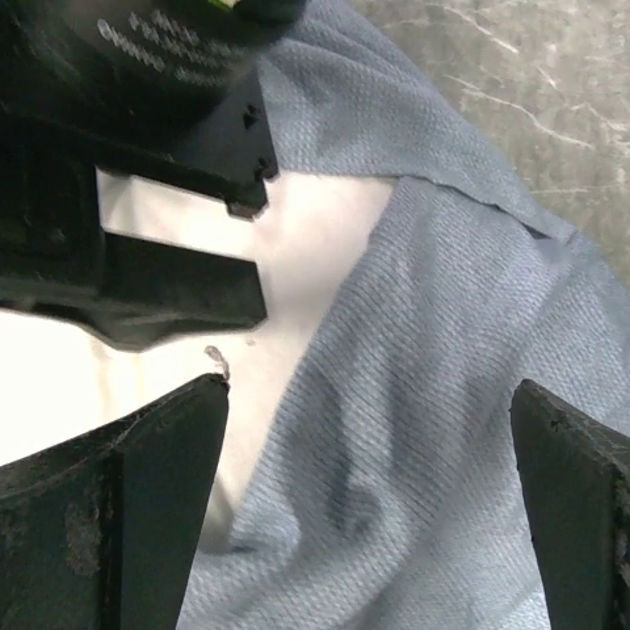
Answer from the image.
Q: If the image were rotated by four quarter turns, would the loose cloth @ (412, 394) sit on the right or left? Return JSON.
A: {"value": "right"}
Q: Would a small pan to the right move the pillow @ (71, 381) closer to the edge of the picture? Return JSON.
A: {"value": "yes"}
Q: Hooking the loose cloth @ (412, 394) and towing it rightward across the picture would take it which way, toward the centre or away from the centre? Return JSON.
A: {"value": "away from the centre"}
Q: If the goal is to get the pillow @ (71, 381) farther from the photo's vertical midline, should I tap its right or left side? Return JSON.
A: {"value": "right"}
